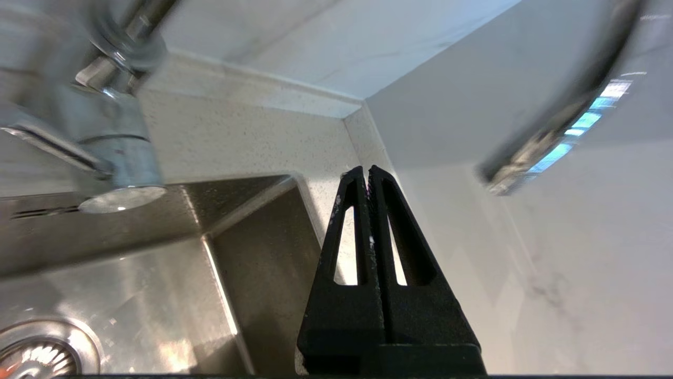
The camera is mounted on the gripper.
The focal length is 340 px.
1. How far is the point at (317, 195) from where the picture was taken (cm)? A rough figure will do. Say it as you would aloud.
forty-seven centimetres
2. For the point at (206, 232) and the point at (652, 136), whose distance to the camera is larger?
the point at (206, 232)
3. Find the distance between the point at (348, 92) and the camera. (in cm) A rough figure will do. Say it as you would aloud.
fifty-two centimetres
